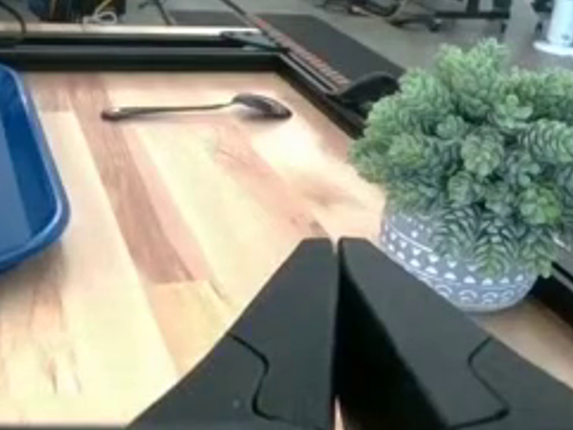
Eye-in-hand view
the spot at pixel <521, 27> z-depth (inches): 202.3
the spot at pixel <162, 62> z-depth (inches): 30.4
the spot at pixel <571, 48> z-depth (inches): 194.7
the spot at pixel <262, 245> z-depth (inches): 18.9
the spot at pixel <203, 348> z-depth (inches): 14.9
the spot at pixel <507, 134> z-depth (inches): 15.0
